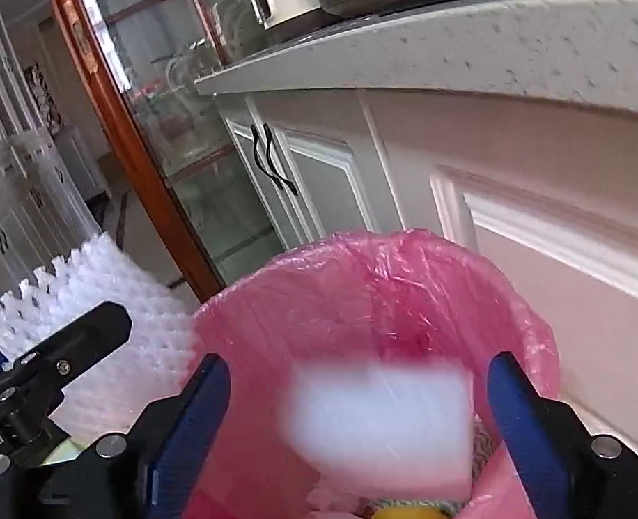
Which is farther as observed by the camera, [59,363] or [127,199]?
[127,199]

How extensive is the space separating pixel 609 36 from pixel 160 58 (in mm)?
1197

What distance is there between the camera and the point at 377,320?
0.32 m

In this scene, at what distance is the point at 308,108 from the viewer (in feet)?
1.49

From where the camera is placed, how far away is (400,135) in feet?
1.01

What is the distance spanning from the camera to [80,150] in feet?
13.91

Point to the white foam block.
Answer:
(380, 434)

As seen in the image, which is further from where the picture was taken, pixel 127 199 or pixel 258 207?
pixel 127 199

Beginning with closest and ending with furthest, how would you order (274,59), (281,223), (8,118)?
(274,59), (281,223), (8,118)

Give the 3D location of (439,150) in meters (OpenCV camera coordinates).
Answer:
(0.080, -0.074, 0.276)

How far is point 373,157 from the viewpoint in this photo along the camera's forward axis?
37.8 centimetres

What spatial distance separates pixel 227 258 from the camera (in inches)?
52.72

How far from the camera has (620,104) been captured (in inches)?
4.25

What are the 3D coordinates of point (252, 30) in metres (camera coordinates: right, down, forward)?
(-0.208, -0.670, 1.130)

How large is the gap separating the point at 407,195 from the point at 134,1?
1065 mm

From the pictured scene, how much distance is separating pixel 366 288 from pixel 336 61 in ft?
0.53

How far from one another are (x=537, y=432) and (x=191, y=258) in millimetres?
1237

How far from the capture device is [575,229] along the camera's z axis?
0.20m
